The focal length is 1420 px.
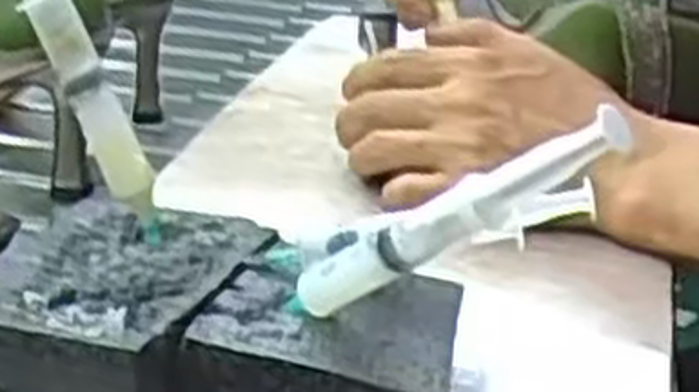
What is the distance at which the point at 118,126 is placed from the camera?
528 mm

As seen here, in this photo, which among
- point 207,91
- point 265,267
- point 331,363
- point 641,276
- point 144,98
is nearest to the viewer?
point 331,363

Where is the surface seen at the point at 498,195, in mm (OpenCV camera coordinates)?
(45, 0, 427)

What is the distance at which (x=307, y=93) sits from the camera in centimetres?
85.6

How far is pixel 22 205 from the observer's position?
0.842 m

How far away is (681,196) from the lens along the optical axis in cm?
64.0

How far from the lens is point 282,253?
52.2cm

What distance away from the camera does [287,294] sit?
19.53 inches

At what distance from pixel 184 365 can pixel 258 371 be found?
0.97 inches

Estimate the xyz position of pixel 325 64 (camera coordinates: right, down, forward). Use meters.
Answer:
(-0.015, -0.085, 0.912)

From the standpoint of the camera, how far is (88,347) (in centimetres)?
44.6

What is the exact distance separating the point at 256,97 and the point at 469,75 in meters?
0.201

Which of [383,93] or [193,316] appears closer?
[193,316]

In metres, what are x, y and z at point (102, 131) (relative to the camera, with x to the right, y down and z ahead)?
(-0.092, -0.024, 0.530)

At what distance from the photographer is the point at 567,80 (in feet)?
2.241

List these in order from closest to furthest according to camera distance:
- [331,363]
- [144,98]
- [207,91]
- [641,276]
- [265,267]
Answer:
[331,363] → [265,267] → [641,276] → [144,98] → [207,91]

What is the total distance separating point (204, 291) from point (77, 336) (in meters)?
0.052

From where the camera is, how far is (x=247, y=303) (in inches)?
19.16

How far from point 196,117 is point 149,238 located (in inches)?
18.62

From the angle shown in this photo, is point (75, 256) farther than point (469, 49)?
No

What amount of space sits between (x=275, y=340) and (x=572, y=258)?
0.224m

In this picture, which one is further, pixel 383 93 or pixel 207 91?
pixel 207 91

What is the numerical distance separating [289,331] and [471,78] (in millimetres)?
238
